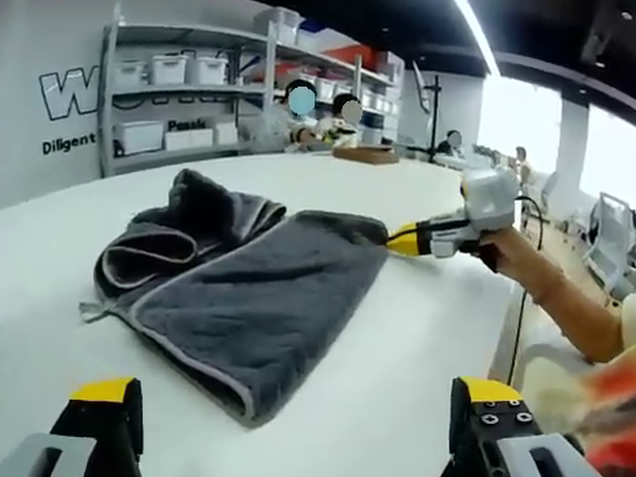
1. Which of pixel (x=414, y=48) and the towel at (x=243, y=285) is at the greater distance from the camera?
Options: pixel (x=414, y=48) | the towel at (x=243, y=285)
pixel (x=414, y=48)
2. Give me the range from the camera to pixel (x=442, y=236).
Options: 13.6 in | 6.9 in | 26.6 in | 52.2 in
13.6 in
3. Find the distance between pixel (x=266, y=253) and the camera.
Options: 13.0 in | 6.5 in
13.0 in
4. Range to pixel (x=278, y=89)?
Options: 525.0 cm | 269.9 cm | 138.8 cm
269.9 cm
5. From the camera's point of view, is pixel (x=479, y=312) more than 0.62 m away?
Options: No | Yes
No
